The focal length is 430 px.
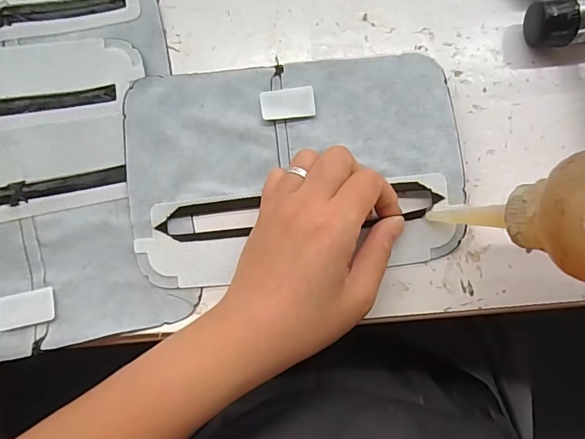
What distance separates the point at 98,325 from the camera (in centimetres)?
25.4

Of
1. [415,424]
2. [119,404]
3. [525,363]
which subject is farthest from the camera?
[525,363]

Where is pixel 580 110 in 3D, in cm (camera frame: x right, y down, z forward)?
(18.2, -6.9, 26.2)

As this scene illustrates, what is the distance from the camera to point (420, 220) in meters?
0.252

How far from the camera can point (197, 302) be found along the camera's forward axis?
25.8 centimetres

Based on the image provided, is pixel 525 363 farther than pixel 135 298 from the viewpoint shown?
Yes

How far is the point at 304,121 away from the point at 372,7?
0.087m

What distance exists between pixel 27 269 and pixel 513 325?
436 mm

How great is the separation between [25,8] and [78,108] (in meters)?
0.073

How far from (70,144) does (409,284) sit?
0.721 feet

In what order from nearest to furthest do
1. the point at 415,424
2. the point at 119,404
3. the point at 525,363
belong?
the point at 119,404, the point at 415,424, the point at 525,363

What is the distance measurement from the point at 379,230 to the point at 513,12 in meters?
0.168

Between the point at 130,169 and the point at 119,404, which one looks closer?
the point at 119,404

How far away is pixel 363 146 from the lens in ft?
0.857

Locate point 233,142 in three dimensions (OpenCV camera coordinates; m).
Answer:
(-0.036, -0.048, 0.264)

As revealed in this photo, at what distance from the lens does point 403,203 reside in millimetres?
255

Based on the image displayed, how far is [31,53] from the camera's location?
0.265 metres

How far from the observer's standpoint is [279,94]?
10.33 inches

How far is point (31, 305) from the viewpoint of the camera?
0.829 feet

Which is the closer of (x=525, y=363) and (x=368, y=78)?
(x=368, y=78)

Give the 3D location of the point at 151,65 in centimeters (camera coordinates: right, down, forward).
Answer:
(-8.7, -9.6, 26.5)

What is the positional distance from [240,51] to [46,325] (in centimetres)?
20.0

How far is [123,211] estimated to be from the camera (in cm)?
25.9
